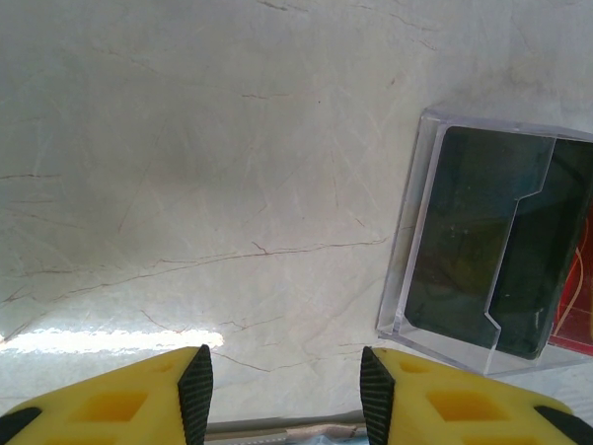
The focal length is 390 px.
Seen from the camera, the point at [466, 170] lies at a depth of 17 cm.
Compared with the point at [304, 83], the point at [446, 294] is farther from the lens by 4 cm.
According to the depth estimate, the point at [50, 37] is 9 cm from the camera.
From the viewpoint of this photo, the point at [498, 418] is 6 cm away.
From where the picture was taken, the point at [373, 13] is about 14 cm away.
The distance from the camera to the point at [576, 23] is 21 cm.
